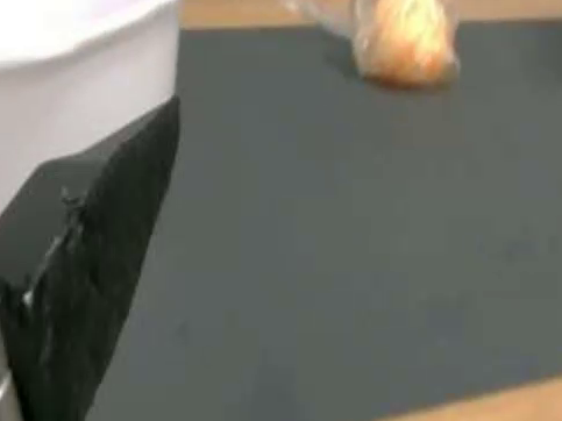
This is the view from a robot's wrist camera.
Along the camera's viewing axis, the spot at pixel (521,112) is 42 centimetres out.
From where the picture was taken, the spot at pixel (254,106) is about 42 centimetres away.
Measured from the camera, the closer of the spot at pixel (276,66) and the spot at pixel (135,366) is the spot at pixel (135,366).
